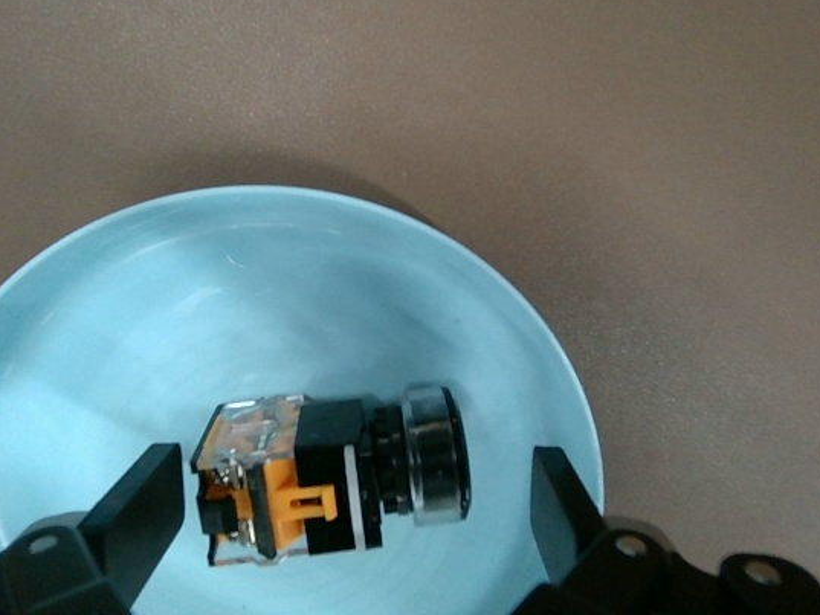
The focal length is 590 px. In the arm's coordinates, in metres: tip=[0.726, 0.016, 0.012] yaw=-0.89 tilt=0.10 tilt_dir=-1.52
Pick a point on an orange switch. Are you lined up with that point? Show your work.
Orange switch: pixel (332, 475)
Going straight down, the gripper lands at: (357, 478)
Error right in the picture ≈ -0.006 m
Error up in the picture ≈ 0.013 m
Picture right, in the arm's axes = (cos(yaw), sin(yaw)) = (cos(-0.89), sin(-0.89)) = (0.629, -0.777)
Picture up, in the arm's axes = (-sin(yaw), cos(yaw)) = (0.777, 0.629)
Move = error right × picture right + error up × picture up = -0.006 × (0.629, -0.777) + 0.013 × (0.777, 0.629) = (0.006, 0.013) m
Goal = tip + move = (0.726, 0.016) + (0.006, 0.013) = (0.732, 0.029) m
Distance to move = √(0.006² + 0.013²) = 0.014 m
Lined up (within 0.02 m)? 0.014 < 0.02, so yes
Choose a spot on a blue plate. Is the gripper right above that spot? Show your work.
Blue plate: pixel (84, 341)
Going straight down, the gripper lands at: (357, 478)
Error right in the picture ≈ -0.075 m
Error up in the picture ≈ 0.040 m
Picture right, in the arm's axes = (cos(yaw), sin(yaw)) = (cos(-0.89), sin(-0.89)) = (0.629, -0.777)
Picture up, in the arm's axes = (-sin(yaw), cos(yaw)) = (0.777, 0.629)
Move = error right × picture right + error up × picture up = -0.075 × (0.629, -0.777) + 0.040 × (0.777, 0.629) = (-0.016, 0.083) m
Goal = tip + move = (0.726, 0.016) + (-0.016, 0.083) = (0.710, 0.099) m
Distance to move = √((-0.016)² + 0.083²) = 0.085 m
Lined up (within 0.02 m)? 0.085 ≥ 0.02, so no
